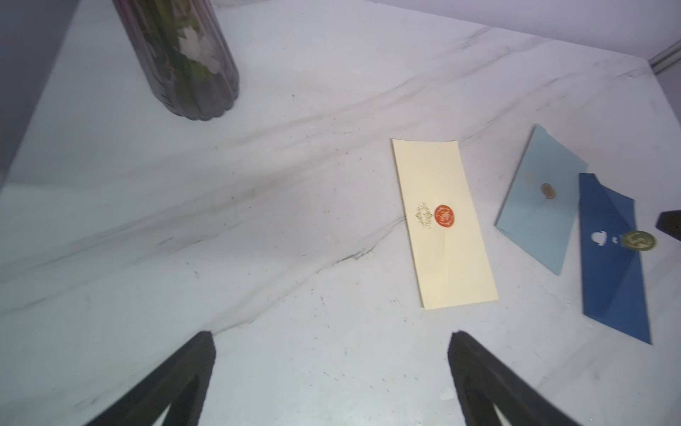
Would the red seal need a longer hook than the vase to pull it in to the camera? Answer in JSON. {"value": "yes"}
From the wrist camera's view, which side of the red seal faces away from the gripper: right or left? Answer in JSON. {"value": "right"}
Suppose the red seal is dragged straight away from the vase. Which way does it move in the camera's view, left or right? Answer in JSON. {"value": "right"}
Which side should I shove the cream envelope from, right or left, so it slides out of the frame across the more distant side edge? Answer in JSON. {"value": "right"}
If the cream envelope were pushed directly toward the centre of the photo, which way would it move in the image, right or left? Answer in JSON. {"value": "left"}
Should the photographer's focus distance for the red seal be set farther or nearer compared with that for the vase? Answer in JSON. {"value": "farther"}
